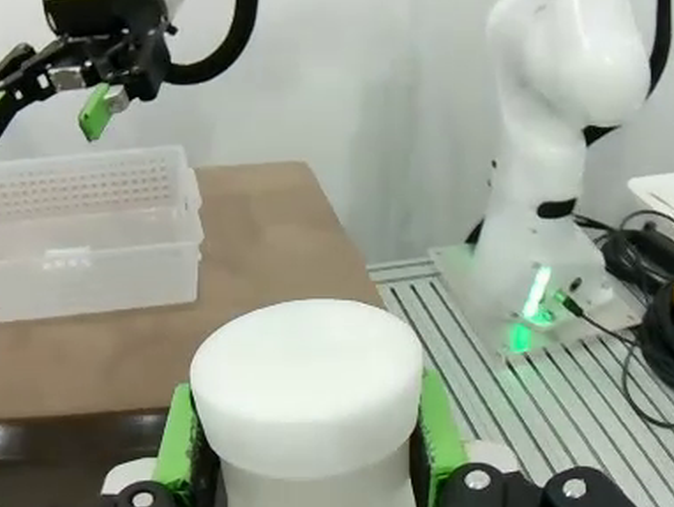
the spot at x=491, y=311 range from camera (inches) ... 34.6
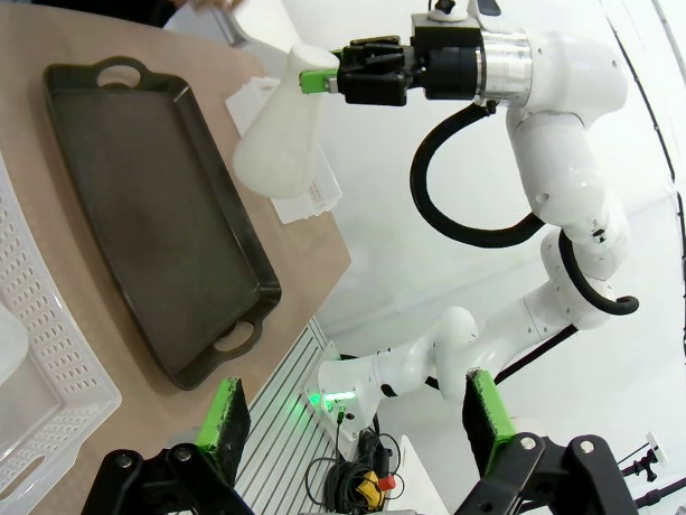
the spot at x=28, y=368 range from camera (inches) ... 10.0
